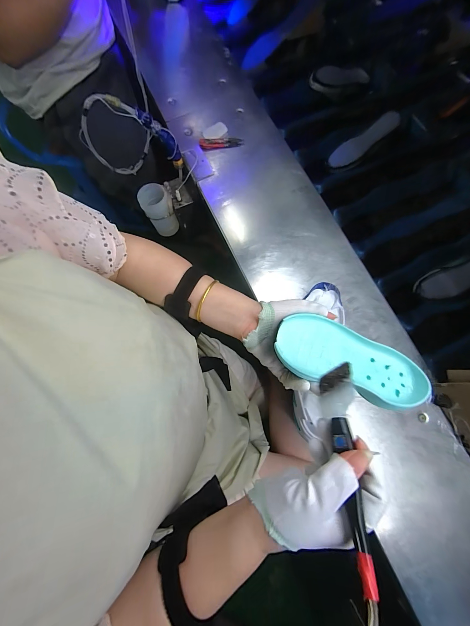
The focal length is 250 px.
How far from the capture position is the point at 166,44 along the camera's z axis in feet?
2.233

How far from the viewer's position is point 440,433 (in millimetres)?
435

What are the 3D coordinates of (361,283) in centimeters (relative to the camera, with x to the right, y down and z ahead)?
(25.7, -5.9, 50.3)

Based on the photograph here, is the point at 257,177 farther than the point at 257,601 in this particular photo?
No

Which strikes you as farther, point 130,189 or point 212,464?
point 130,189

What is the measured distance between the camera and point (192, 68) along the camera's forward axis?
2.150 feet

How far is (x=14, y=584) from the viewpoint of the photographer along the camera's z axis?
0.405ft

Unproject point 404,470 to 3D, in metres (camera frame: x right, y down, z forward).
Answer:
(0.289, 0.268, 0.422)

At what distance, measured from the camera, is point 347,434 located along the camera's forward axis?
21.9 cm

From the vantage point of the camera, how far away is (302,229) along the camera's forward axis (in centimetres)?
53.5

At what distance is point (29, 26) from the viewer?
0.512m

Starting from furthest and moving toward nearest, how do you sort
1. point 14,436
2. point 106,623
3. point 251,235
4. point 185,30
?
point 185,30
point 251,235
point 106,623
point 14,436

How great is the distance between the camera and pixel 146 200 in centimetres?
63.2

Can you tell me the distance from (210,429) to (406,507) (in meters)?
0.347

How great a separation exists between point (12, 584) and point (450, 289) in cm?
70.7

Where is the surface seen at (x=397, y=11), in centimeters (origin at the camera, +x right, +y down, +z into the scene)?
(49.1, -91.1, 74.7)

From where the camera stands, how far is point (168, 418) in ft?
0.786

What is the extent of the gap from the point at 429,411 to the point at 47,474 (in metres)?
0.556

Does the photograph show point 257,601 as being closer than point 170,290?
No

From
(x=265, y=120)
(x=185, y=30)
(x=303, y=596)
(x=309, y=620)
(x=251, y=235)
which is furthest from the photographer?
(x=303, y=596)

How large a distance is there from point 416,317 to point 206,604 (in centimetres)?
58.3

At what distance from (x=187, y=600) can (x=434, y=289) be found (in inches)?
25.27

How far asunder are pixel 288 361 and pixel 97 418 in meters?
0.197
